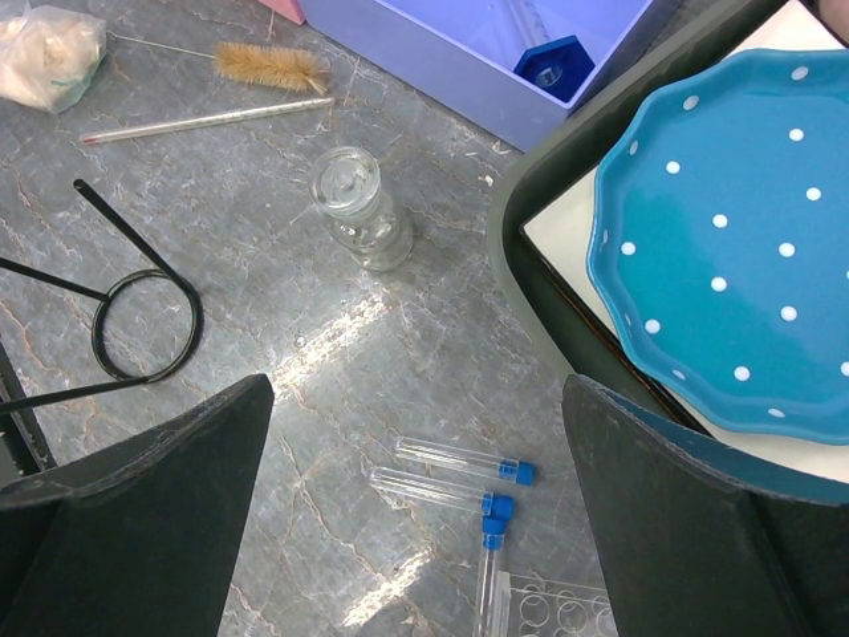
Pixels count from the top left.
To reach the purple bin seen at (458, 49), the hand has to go right.
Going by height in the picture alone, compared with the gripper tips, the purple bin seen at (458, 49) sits higher.
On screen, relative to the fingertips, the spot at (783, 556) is lower.
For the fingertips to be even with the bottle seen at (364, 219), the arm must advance 14cm.
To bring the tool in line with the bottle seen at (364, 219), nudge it left.
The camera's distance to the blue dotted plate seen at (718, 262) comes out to 27cm.
